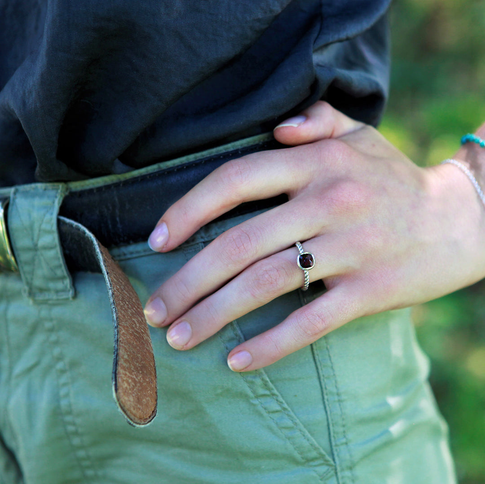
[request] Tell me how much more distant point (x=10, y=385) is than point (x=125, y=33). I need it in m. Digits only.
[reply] 0.052
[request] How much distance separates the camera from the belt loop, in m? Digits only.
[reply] 0.300
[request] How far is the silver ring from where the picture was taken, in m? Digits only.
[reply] 0.289
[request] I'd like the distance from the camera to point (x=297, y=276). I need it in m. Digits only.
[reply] 0.290
